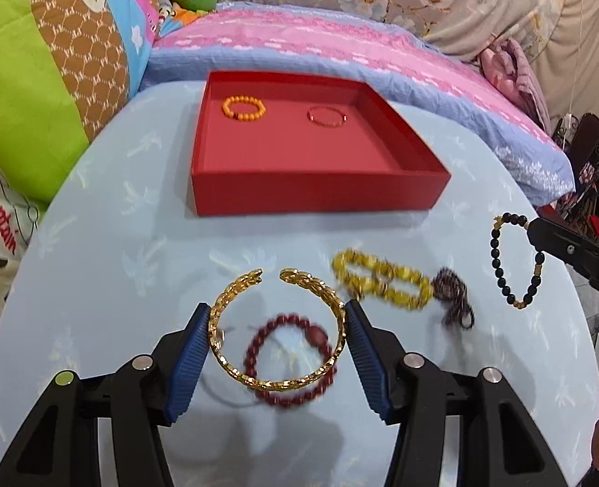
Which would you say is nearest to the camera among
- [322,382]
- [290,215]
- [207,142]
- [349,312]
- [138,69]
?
[349,312]

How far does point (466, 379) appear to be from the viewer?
0.07 m

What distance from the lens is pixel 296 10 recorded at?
0.88 metres

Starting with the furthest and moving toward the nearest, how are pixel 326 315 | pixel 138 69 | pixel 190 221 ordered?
1. pixel 138 69
2. pixel 190 221
3. pixel 326 315

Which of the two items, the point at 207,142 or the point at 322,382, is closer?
the point at 322,382

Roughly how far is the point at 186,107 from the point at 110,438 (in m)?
0.40

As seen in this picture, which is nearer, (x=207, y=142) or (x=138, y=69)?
(x=207, y=142)

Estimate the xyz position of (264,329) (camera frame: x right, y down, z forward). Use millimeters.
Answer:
(-23, 58, 185)

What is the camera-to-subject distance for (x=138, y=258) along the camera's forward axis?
19.7 centimetres

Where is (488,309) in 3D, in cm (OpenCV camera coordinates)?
(18.3, 6.4, 22.4)

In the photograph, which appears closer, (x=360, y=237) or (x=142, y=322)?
(x=142, y=322)

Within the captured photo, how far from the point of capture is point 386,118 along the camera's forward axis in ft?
1.14

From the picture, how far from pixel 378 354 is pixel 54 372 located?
0.675 feet

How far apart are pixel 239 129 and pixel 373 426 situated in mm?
333

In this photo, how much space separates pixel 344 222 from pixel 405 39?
1.07 meters

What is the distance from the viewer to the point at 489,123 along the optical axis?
52.4 cm

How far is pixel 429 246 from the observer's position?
0.26 meters

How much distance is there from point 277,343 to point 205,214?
12.1 cm

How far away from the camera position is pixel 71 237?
0.19m

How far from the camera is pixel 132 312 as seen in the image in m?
0.17

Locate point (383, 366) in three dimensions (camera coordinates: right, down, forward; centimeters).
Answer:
(2.6, 3.7, 7.8)

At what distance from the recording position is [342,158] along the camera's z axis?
0.32 m

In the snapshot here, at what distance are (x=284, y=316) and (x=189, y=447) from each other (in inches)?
4.37
